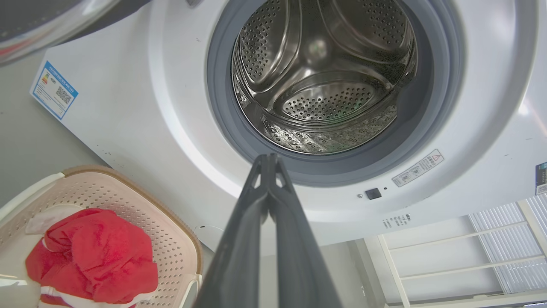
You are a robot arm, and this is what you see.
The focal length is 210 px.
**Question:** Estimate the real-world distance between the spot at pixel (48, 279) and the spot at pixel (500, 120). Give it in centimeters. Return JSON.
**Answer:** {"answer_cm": 67.1}

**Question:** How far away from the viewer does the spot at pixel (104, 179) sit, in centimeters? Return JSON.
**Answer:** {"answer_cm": 35.4}

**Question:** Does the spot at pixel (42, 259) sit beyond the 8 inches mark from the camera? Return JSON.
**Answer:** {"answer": true}

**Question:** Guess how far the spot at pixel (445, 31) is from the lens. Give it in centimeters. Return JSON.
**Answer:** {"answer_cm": 23.0}

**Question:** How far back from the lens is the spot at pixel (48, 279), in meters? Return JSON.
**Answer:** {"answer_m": 0.295}

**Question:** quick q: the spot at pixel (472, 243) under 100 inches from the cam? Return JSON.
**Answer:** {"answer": true}

